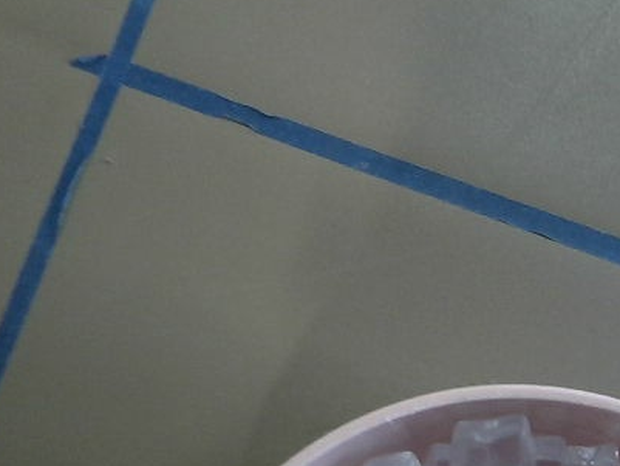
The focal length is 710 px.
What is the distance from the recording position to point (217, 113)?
31.0 centimetres

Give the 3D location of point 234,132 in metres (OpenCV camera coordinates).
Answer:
(-0.031, -0.042, 0.308)

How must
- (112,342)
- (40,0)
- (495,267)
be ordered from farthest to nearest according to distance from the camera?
(40,0) > (112,342) > (495,267)

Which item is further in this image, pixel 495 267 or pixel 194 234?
pixel 194 234

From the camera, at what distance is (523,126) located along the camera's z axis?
11.38 inches

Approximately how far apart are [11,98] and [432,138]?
0.595 ft

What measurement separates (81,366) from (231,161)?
10.5 centimetres

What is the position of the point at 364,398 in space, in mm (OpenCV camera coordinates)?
(22, 67, 284)

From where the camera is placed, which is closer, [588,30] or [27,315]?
[588,30]

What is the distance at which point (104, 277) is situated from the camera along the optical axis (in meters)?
0.308

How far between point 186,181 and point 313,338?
0.085 m

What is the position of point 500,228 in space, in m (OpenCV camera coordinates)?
(0.077, -0.002, 0.285)

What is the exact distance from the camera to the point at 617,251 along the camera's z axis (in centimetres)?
27.6

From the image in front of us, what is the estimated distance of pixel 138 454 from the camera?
29.6 cm

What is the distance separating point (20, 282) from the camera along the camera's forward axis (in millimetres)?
314

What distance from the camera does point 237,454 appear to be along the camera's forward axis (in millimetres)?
289

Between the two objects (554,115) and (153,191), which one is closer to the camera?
(554,115)

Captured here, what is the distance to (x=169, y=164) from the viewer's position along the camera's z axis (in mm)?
311

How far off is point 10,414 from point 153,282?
81 mm

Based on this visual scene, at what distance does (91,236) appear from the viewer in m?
0.312

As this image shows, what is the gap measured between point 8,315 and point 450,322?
0.609ft

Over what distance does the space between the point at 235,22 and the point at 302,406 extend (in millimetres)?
164

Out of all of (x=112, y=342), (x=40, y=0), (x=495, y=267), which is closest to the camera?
(x=495, y=267)
